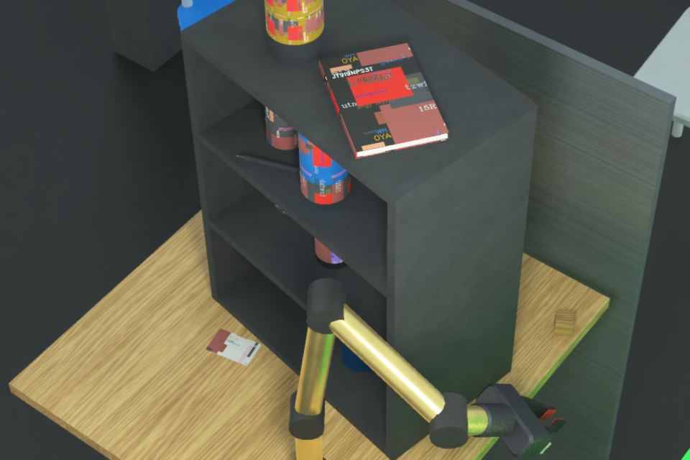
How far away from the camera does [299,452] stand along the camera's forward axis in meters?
2.61

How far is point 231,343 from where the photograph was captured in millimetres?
2904

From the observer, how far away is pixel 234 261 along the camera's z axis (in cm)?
293.2

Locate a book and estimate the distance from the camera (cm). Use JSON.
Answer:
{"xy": [382, 100], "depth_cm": 237.1}

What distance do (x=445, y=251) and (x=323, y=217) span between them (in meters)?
0.21

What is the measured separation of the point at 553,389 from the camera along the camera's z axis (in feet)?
11.25

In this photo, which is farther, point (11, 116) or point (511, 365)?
point (11, 116)

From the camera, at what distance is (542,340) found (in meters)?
2.90

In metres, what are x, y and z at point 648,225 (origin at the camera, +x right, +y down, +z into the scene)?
(0.551, -0.008, 2.920)

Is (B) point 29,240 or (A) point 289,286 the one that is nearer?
(A) point 289,286

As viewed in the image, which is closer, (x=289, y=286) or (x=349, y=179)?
(x=349, y=179)

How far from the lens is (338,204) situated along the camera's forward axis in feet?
8.32

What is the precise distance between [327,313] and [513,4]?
277.6 centimetres

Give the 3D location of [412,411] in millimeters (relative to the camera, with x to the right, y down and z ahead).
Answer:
(111, 301, 2669)

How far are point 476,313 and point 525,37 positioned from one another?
1.700 feet

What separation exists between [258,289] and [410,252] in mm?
662

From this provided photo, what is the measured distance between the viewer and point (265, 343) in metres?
2.90

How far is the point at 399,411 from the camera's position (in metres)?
2.64
